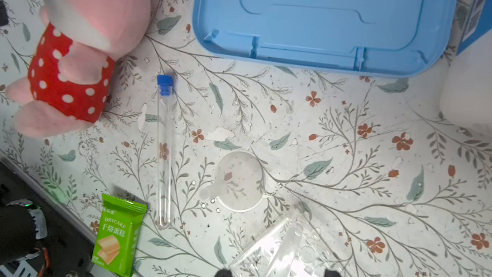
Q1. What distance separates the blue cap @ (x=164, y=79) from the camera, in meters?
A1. approximately 0.262 meters

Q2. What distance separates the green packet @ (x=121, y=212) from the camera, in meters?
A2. approximately 0.270 meters

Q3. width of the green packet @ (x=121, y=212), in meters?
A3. approximately 0.046 meters

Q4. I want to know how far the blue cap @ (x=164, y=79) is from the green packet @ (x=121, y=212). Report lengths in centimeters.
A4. approximately 14.8 centimeters

